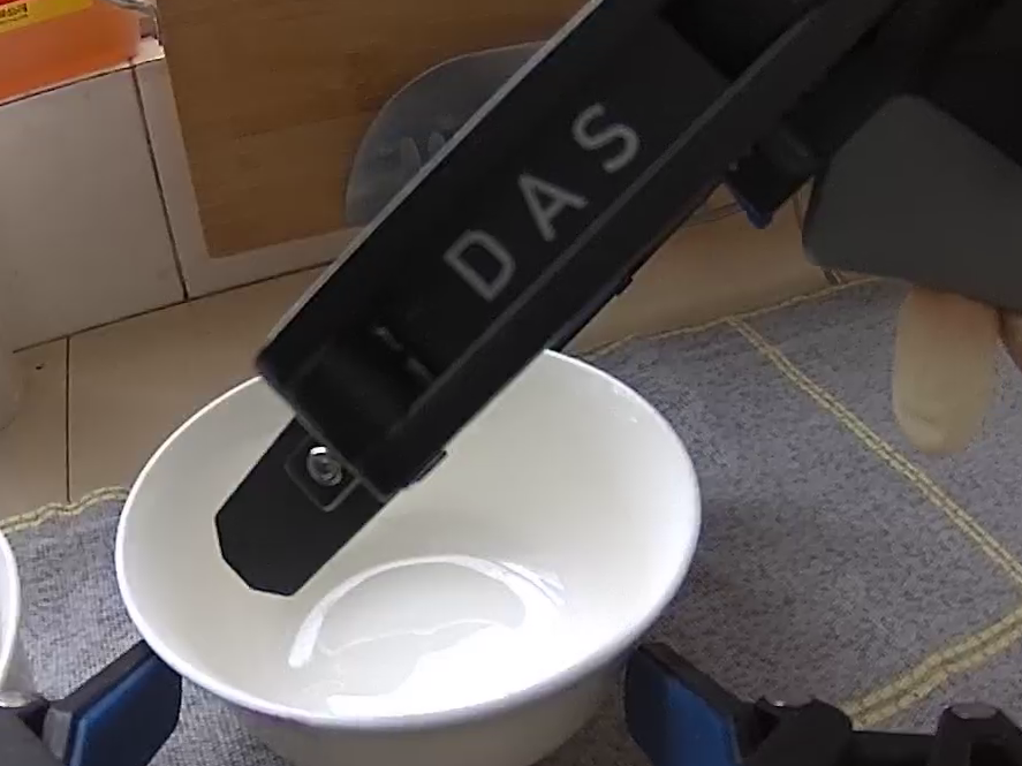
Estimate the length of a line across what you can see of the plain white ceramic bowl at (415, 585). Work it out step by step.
True size: about 10.0 cm
Edge pixels: (126, 604), (694, 556)
Apparent size = sqrt((694 - 126)^2 + (604 - 556)^2) = 570 px
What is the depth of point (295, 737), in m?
0.131
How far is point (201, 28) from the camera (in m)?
0.244
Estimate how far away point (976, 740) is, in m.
0.080
